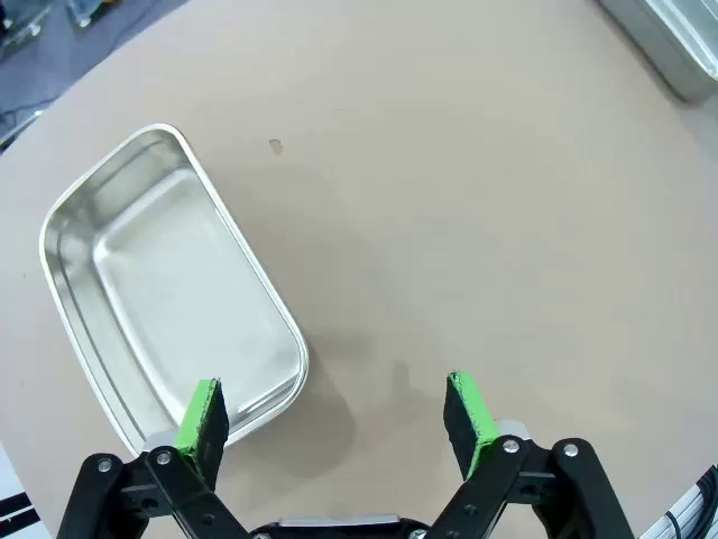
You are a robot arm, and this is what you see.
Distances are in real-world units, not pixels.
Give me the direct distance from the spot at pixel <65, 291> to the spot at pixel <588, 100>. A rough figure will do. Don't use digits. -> Forty centimetres
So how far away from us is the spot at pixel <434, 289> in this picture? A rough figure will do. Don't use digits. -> Twenty-five centimetres
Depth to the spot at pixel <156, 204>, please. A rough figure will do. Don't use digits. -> Twenty-seven centimetres
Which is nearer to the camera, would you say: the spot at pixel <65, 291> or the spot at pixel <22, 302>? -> The spot at pixel <65, 291>
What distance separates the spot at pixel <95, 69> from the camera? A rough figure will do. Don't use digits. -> Twenty-nine centimetres
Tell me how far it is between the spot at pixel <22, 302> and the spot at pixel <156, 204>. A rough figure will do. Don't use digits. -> Sixteen centimetres
